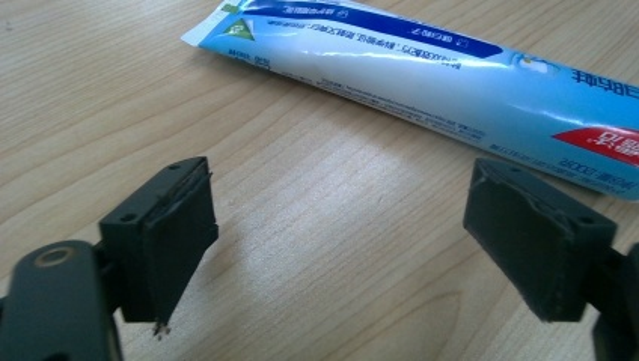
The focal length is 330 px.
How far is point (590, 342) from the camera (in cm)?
10.9
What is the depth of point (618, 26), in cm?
17.8
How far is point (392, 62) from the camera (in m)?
0.121
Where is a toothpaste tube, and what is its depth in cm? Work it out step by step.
Position in the image: (544, 113)
Edges: (409, 121), (440, 28)
Size in pixels = √((440 − 409)² + (121 − 28)²) = 98 px
Real size ≈ 3.6 cm
Distance from the camera = focal length × real size / size in pixels = 330 × 3.6 / 98 = 12.1 cm
